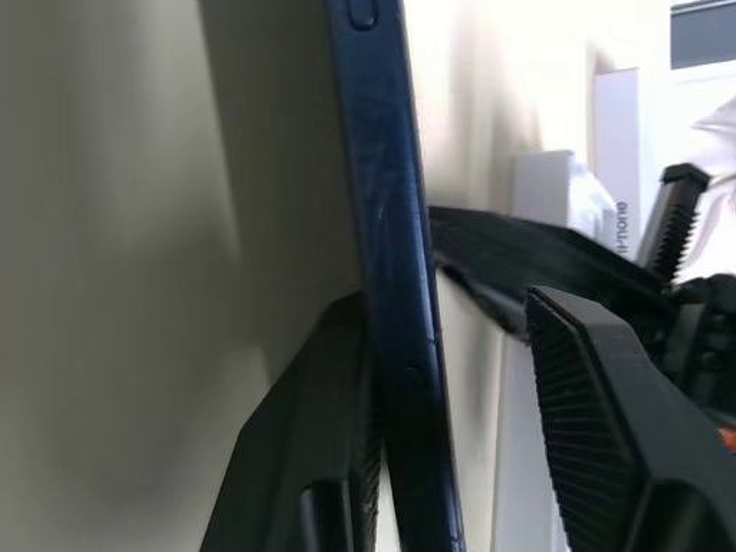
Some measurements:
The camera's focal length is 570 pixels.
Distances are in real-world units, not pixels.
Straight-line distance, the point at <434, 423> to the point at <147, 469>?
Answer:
I get 42 mm.
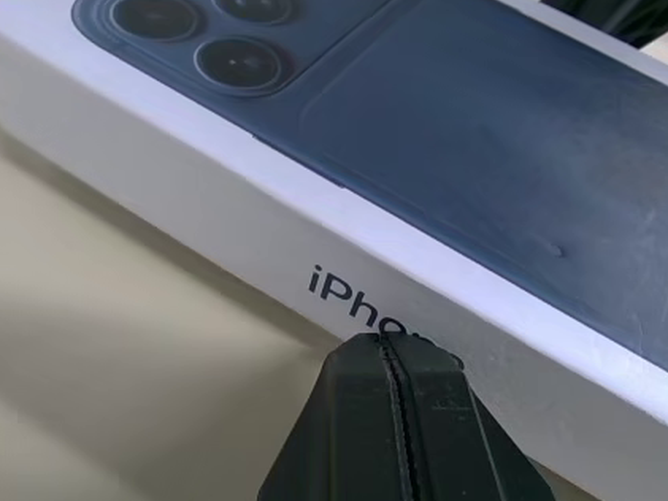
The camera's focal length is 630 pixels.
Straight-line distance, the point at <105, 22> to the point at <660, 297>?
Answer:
I get 100 mm.
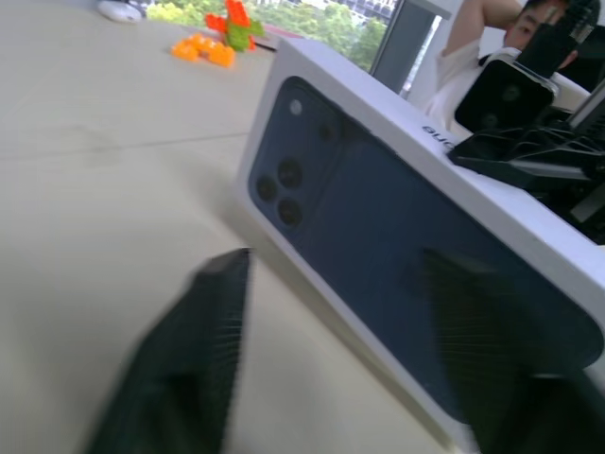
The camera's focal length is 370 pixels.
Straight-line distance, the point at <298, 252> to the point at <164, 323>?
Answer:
I get 133 mm.
